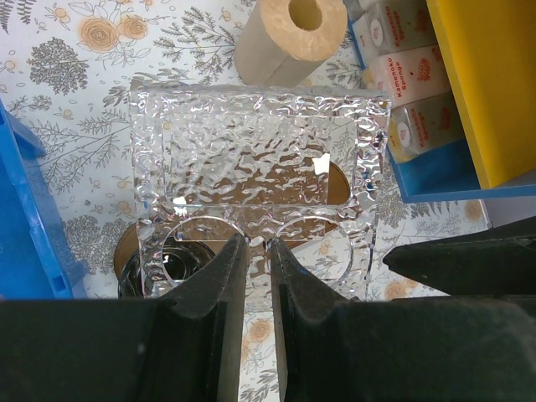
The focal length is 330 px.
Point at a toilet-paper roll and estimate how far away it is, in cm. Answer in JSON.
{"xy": [289, 37], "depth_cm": 34.1}
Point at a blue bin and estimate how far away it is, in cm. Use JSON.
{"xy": [47, 267], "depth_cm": 25.2}
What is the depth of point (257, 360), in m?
0.422
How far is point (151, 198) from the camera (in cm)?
13.2
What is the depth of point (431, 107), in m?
0.454
